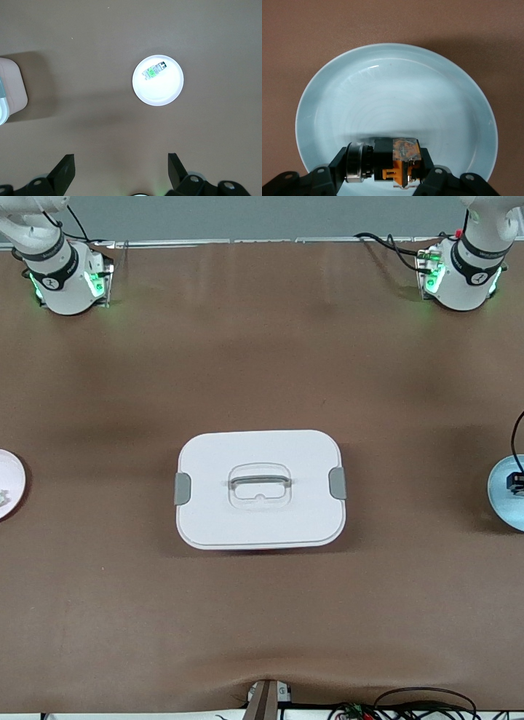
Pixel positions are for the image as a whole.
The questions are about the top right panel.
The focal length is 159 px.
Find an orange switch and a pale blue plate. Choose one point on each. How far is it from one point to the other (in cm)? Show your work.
Orange switch: pixel (401, 159), depth ≈ 12.4 cm
Pale blue plate: pixel (396, 94), depth ≈ 14.5 cm
Difference in the image plane ≈ 5.2 cm
Depth difference = 14.5 - 12.4 = 2.1 cm
Total distance = √(difference in the image plane² + depth difference²) = √(5.2² + 2.1²) = 5.6 cm
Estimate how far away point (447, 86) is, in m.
0.134
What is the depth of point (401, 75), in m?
0.139
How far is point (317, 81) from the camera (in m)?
0.141
